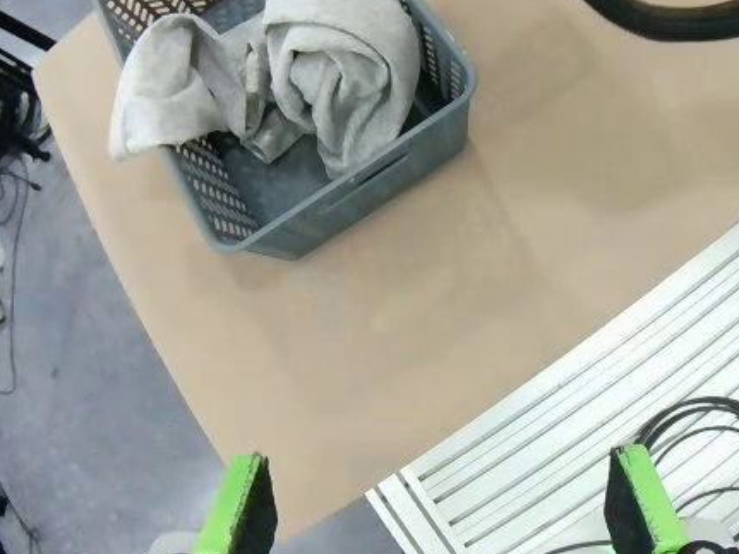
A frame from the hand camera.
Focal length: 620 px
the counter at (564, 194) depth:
508 mm
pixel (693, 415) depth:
591 mm
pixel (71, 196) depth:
1649 mm
